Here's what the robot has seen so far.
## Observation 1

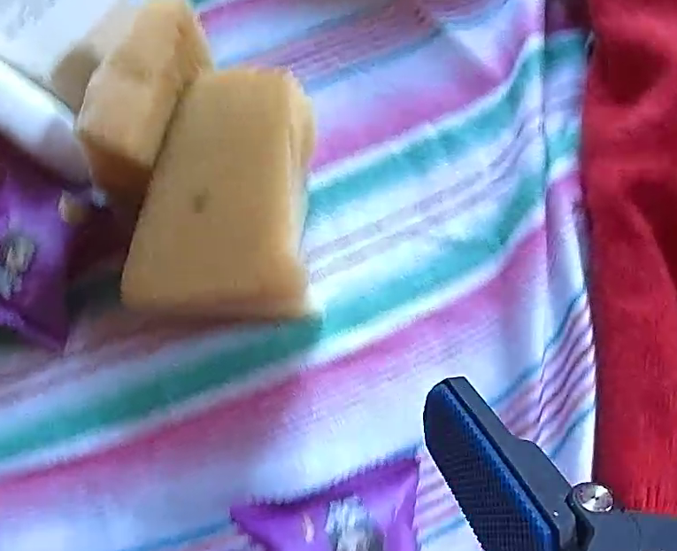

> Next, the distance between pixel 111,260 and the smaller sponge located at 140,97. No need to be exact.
3 inches.
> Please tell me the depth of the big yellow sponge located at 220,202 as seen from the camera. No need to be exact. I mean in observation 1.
6 inches.
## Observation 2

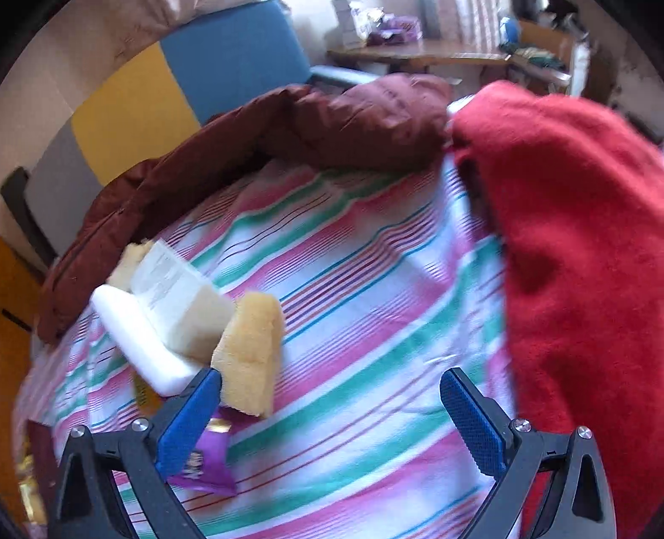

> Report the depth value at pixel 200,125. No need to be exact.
24 inches.
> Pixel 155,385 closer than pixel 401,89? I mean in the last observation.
Yes.
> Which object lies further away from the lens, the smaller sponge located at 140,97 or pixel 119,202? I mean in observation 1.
Pixel 119,202.
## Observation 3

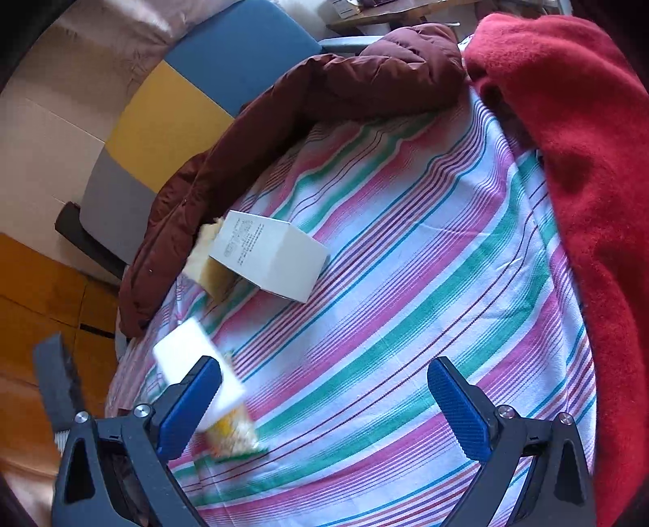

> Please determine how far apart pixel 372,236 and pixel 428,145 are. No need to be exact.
4 inches.
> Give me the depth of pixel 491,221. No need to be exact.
6 inches.
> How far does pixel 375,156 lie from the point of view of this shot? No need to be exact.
9 inches.
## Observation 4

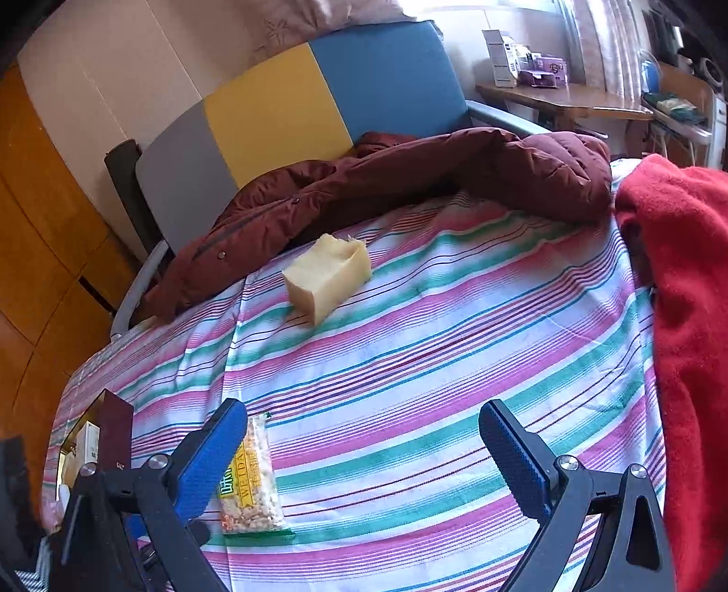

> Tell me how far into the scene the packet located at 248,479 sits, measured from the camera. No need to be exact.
7 inches.
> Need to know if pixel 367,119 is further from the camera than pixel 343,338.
Yes.
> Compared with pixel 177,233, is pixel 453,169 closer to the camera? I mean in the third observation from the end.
Yes.
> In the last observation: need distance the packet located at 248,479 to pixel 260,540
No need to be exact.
2 inches.
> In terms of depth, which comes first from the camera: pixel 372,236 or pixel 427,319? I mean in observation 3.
Pixel 427,319.
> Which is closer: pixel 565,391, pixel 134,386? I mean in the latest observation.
Pixel 565,391.
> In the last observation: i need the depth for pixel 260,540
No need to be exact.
6 inches.
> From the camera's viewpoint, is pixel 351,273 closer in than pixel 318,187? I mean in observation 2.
Yes.
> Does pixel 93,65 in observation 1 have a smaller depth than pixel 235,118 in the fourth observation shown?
Yes.
